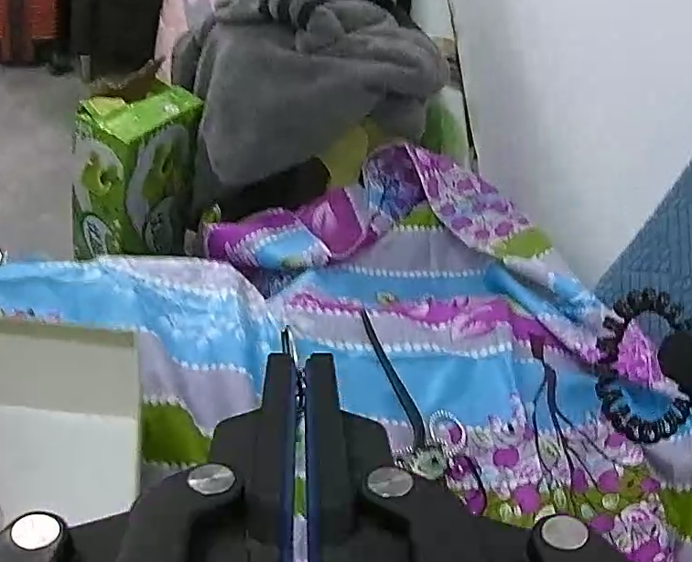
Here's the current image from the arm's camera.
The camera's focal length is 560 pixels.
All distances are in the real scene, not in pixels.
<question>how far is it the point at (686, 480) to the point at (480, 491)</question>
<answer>approx. 8.3 inches</answer>
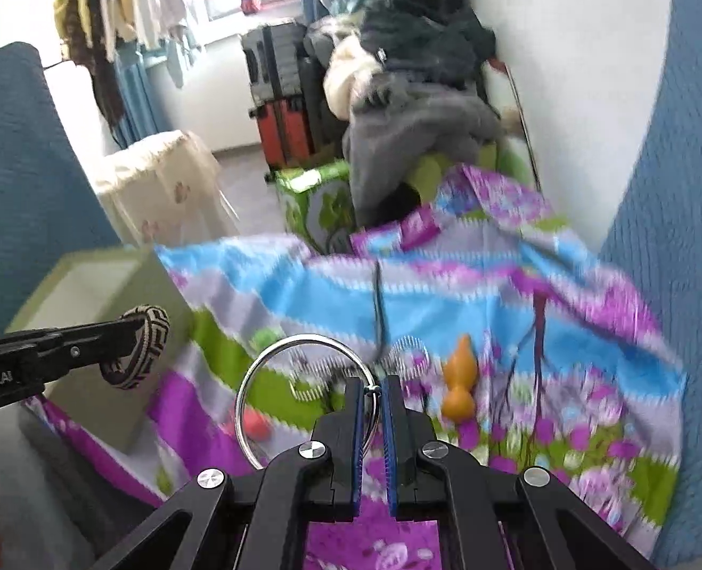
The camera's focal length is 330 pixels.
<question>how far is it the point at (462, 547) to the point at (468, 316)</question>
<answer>approx. 10.9 inches</answer>
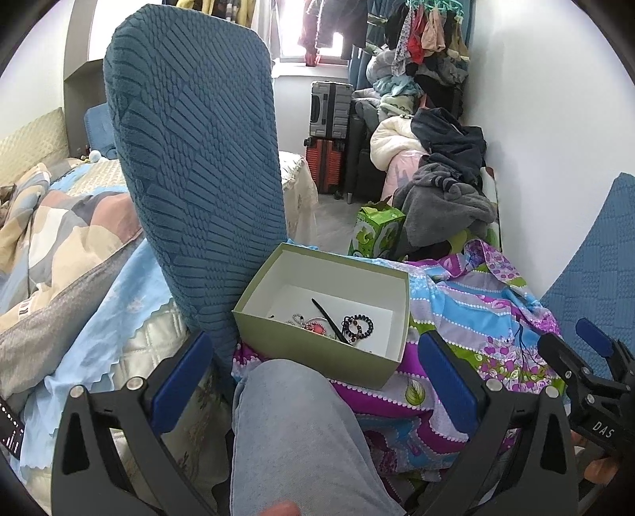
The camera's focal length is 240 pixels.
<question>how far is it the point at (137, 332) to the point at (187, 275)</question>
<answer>approx. 4.1 inches</answer>
